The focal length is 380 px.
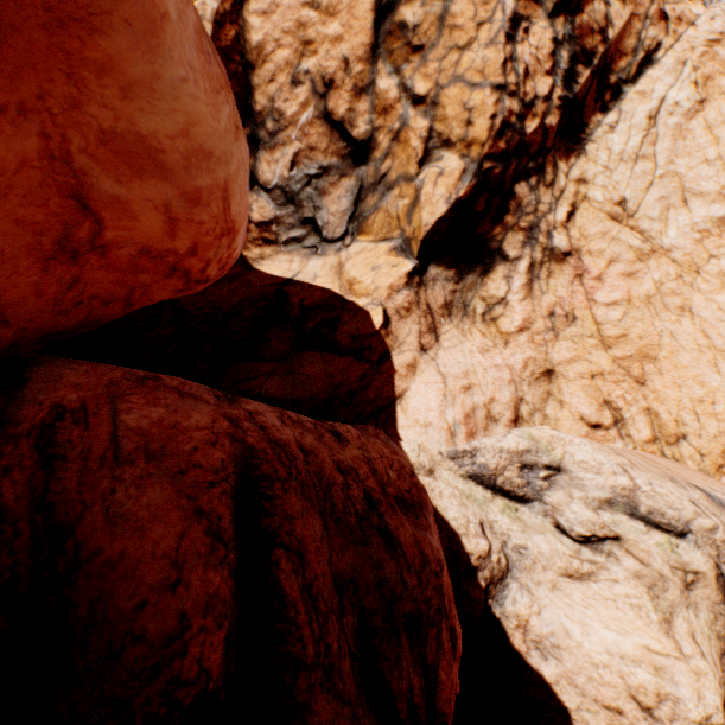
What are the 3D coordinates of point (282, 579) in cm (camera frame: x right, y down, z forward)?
(-78, 212, 375)

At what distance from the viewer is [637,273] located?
13.7 meters

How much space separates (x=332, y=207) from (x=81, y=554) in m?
14.1

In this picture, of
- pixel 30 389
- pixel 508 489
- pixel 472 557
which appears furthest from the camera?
pixel 508 489

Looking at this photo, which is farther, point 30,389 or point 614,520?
point 614,520

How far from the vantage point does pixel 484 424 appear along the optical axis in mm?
11133

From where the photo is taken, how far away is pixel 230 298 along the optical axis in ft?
39.5

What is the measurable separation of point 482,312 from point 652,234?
709 cm

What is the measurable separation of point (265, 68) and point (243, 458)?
1569 cm

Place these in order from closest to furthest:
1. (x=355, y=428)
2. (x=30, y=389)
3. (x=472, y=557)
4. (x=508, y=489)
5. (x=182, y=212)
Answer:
(x=30, y=389)
(x=182, y=212)
(x=355, y=428)
(x=472, y=557)
(x=508, y=489)

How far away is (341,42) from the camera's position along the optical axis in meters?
13.2

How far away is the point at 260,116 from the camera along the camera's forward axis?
1455 cm

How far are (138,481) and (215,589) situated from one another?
3.93 ft

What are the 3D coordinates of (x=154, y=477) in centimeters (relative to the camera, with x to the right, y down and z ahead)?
(-196, 109, 358)

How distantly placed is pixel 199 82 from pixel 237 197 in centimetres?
181

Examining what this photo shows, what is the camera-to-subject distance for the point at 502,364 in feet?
39.8

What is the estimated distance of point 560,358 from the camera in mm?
12689

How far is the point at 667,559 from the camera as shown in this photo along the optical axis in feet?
25.0

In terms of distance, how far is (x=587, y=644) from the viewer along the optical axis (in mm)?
7178

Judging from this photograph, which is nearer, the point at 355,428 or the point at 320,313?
the point at 355,428

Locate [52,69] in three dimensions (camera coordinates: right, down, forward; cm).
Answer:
(-230, -218, 275)

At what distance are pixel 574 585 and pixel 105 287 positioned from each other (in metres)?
9.90

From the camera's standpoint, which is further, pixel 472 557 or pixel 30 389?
pixel 472 557
